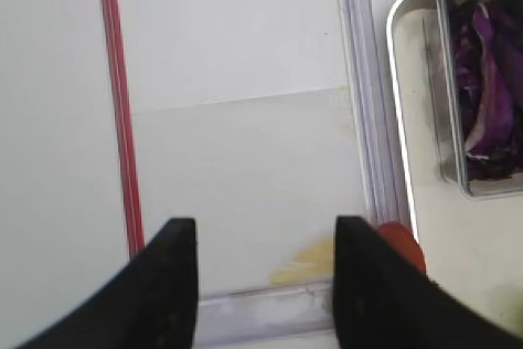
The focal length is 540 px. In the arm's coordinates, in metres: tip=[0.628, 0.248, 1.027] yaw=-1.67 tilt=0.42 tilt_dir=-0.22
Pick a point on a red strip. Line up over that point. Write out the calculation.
Red strip: pixel (110, 7)
Going straight down, the gripper lands at: (241, 187)
Offset right in the picture ≈ -0.090 m
Offset up in the picture ≈ 0.124 m
Picture right, in the arm's axes = (cos(yaw), sin(yaw)) = (cos(-1.67), sin(-1.67)) = (-0.099, -0.995)
Picture up, in the arm's axes = (-sin(yaw), cos(yaw)) = (0.995, -0.099)
Move = offset right · picture right + offset up · picture up = -0.090 · (-0.099, -0.995) + 0.124 · (0.995, -0.099) = (0.132, 0.077) m
Goal = tip + move = (0.628, 0.248) + (0.132, 0.077) = (0.760, 0.325) m
Length of the move = √(0.132² + 0.077²) = 0.153 m
Lined up to begin with (within 0.02 m)? 0.153 ≥ 0.02, so no
